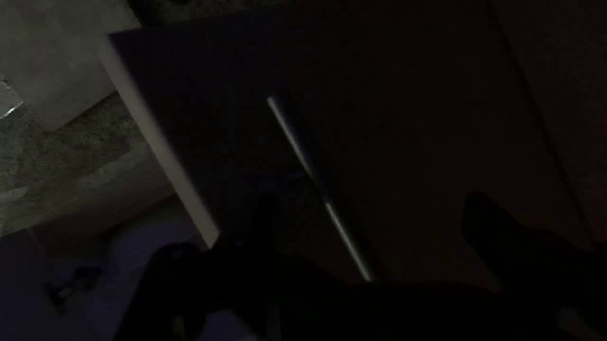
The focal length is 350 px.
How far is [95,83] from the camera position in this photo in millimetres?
778

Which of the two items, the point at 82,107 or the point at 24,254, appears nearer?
the point at 24,254

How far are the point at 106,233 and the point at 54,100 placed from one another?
1.232 feet

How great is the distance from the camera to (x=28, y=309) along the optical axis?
21.26 inches

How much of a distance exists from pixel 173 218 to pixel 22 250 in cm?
24.0

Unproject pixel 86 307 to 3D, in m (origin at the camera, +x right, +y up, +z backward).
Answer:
(-0.401, -0.250, -0.638)

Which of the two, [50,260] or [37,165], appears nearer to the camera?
[50,260]

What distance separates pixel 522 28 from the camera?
1.249ft

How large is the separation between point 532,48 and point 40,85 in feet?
3.16

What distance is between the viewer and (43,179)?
3.063 feet

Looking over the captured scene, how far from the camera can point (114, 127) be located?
847mm

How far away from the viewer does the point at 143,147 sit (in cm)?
85.1

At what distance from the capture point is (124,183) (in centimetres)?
54.9

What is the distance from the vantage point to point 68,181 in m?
0.92

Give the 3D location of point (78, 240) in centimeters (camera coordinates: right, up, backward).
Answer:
(-41.5, -12.8, -63.8)

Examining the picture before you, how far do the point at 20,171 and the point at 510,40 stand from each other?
1142 millimetres

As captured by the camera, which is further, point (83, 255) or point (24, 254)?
point (83, 255)
